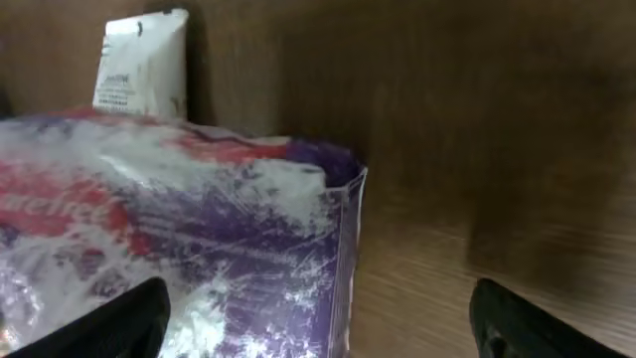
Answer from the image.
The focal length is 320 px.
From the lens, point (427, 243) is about 119 mm away.
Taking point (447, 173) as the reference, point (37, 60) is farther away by 298 mm.
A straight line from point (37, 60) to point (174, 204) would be 470 mm long.
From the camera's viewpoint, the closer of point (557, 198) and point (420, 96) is point (557, 198).
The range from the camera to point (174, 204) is 97 mm.
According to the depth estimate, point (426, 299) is 122 mm from the camera.
